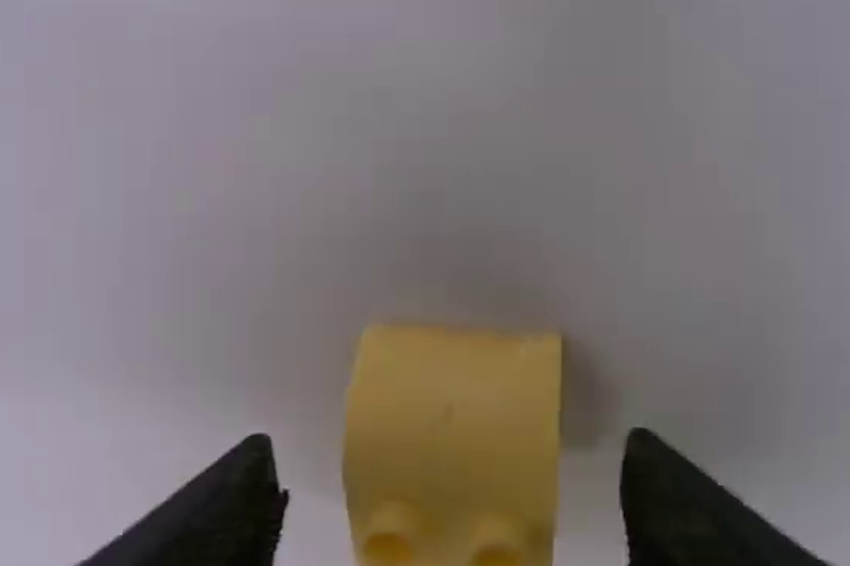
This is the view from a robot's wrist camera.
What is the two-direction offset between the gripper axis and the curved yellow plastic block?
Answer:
0.000 m to the left and 0.012 m up.
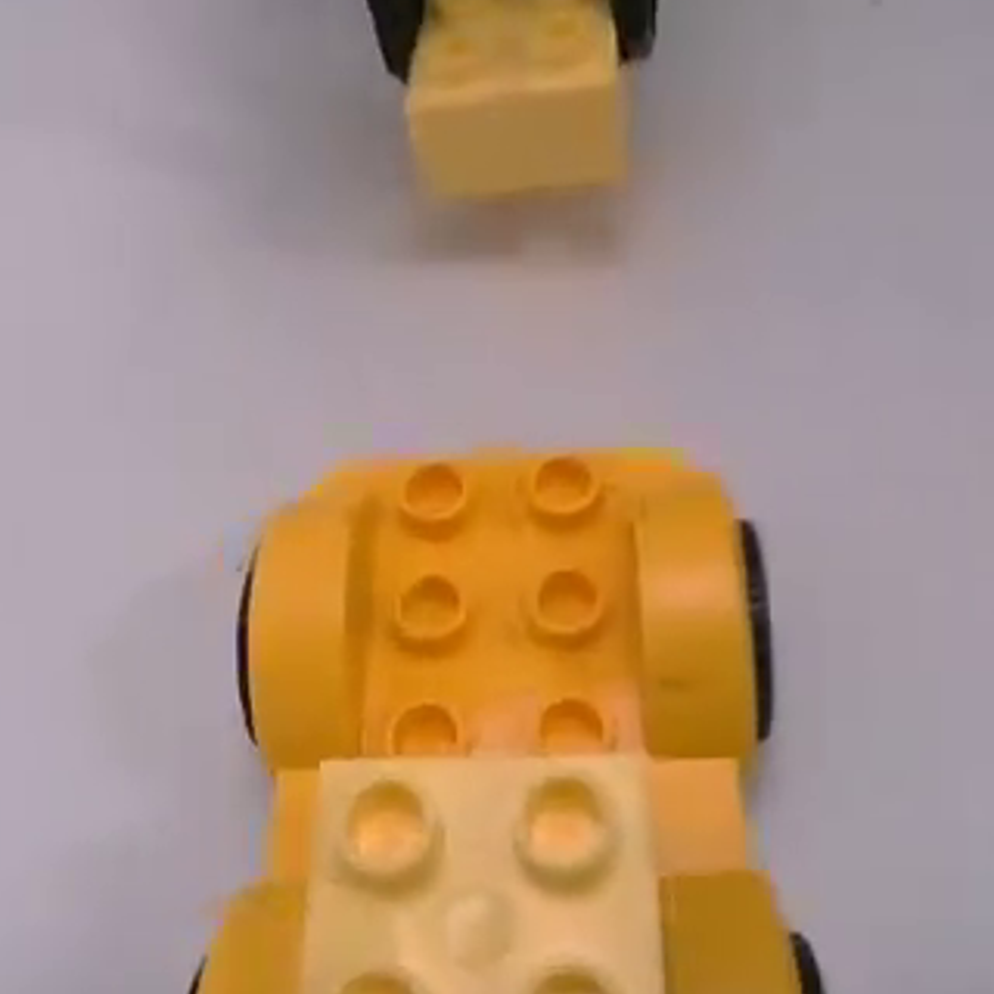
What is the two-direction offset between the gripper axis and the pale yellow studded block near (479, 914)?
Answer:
0.002 m to the right and 0.016 m down.
